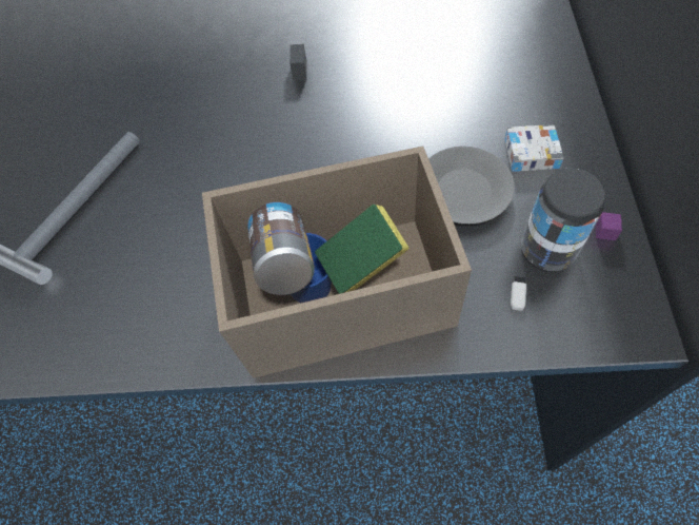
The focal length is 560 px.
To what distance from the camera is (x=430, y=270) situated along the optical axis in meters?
0.845

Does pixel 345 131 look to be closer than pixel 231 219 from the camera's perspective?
No

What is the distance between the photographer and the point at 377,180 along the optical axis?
0.779 metres

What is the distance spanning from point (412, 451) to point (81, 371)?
3.292 feet

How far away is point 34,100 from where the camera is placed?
1.087m

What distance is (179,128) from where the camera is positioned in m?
1.028

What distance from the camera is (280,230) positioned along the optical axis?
0.694 meters

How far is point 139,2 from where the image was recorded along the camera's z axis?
1215 mm

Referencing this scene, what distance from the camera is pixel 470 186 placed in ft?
3.005

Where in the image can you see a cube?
(608, 226)

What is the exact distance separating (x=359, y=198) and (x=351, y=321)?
19.8 centimetres

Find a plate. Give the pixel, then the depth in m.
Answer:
(473, 183), 0.918 m

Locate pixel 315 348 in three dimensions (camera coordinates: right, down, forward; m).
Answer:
(-0.045, 0.114, 0.746)

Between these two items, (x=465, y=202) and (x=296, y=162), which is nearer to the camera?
(x=465, y=202)

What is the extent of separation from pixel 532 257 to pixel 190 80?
28.46 inches

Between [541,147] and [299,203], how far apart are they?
0.428 metres

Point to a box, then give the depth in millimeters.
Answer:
(533, 148), 914 millimeters

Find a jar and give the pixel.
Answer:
(562, 218)

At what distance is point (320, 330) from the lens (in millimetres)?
700

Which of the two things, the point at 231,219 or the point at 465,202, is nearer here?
the point at 231,219

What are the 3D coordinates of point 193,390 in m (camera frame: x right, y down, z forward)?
(-0.218, 0.179, 0.794)
